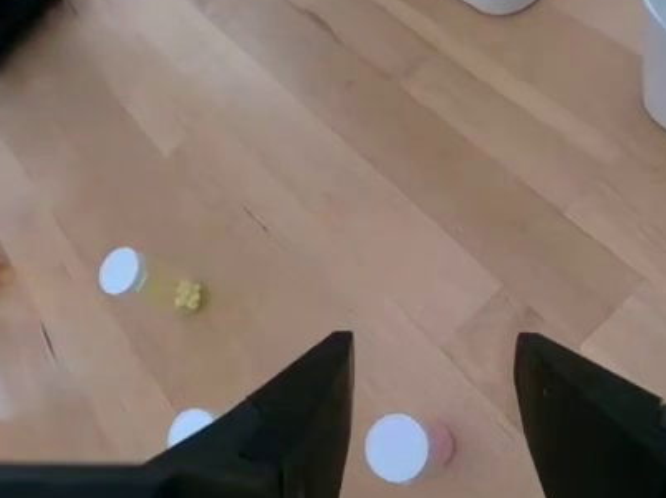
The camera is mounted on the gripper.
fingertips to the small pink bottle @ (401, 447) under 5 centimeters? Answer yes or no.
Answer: No
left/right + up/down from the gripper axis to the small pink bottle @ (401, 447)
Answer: 0.2 centimeters left, 8.3 centimeters down
